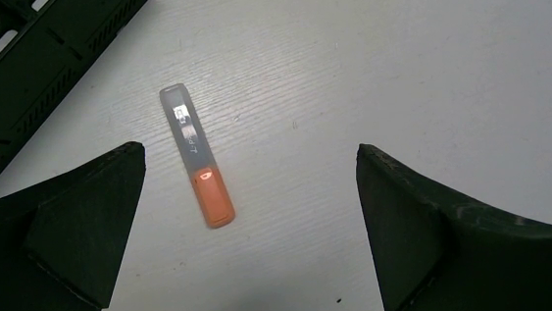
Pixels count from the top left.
Q: How far left or right of the fingertips is the orange-capped marker?
A: The side-to-side move that centers the gripper on the orange-capped marker is 4.7cm left.
Q: How far must I push the gripper forward so the fingertips line up with the orange-capped marker?
A: In the gripper's forward direction, the gap from the tips to the orange-capped marker measures 8.4cm.
